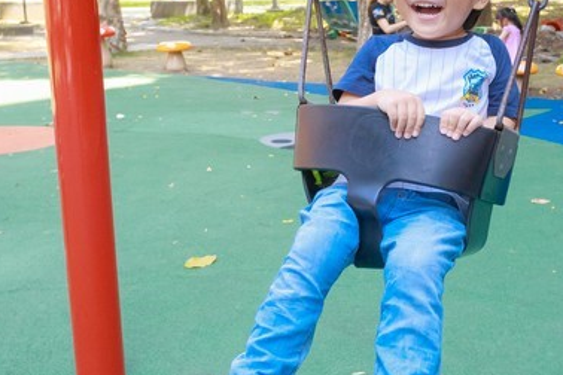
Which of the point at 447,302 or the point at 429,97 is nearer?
the point at 429,97

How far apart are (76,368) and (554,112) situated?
655 cm

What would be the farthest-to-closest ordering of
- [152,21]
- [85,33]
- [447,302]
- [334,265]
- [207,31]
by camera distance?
[152,21] → [207,31] → [447,302] → [85,33] → [334,265]

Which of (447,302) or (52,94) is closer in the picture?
(52,94)

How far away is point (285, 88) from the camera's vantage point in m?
10.7

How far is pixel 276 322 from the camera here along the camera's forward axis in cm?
181

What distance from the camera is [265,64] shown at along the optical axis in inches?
523

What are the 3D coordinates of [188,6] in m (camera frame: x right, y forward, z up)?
(-2.99, 26.76, 5.86)

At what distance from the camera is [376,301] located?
3.76 metres

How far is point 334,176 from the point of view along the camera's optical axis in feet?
7.52

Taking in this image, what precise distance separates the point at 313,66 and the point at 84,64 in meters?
10.2

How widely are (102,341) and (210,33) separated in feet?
57.6

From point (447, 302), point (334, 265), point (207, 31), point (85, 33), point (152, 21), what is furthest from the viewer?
point (152, 21)

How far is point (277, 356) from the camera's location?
1.79 metres

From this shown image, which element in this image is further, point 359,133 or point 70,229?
point 70,229

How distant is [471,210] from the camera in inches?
78.5

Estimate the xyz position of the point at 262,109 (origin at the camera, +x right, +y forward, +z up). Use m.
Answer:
(-0.19, 8.92, 0.85)

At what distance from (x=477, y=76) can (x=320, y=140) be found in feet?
1.67

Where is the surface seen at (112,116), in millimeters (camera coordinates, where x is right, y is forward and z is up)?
(-1696, 8493, 722)

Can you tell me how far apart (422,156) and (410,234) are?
188 mm

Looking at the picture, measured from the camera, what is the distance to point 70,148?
2.89 m

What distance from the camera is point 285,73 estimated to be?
12.2 meters

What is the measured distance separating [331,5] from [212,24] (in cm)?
504
